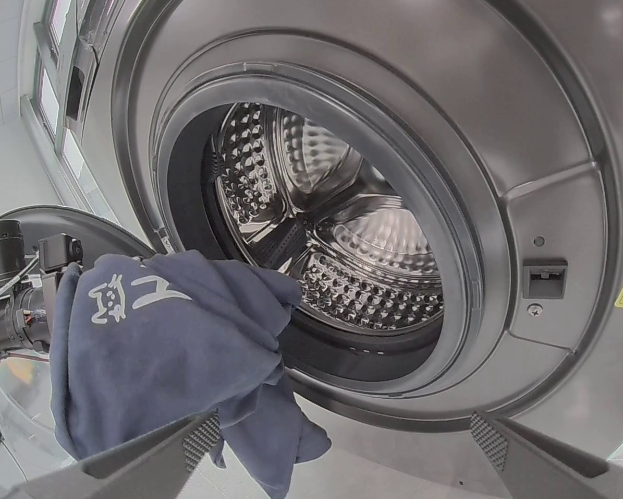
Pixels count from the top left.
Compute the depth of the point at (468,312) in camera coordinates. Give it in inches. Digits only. 5.5
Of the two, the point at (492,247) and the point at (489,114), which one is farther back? point at (492,247)
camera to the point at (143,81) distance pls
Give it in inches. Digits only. 7.3
